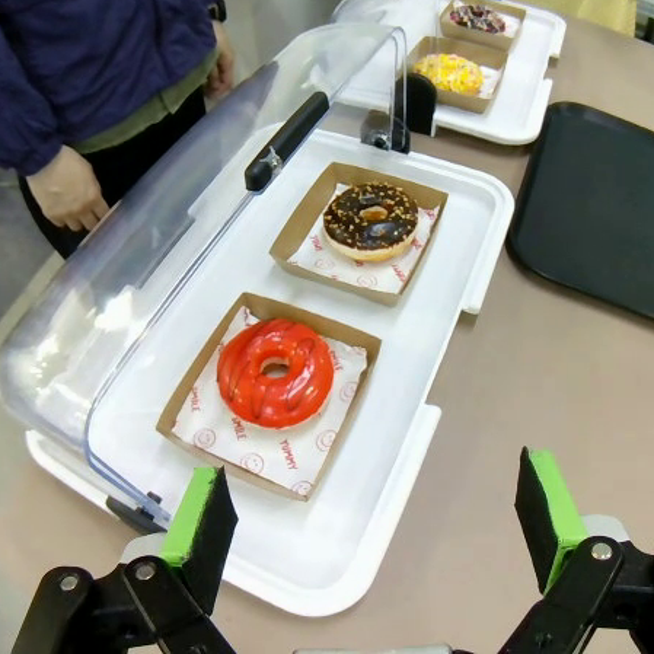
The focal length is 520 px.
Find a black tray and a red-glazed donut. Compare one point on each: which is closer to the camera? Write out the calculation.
Black tray: at (616, 223), depth: about 53.5 cm
Red-glazed donut: at (270, 402), depth: about 39.0 cm
Comparison: 39.0 < 53.5
Closer: red-glazed donut
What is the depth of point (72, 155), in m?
0.501
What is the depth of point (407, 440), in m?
0.388
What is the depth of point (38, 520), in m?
0.374
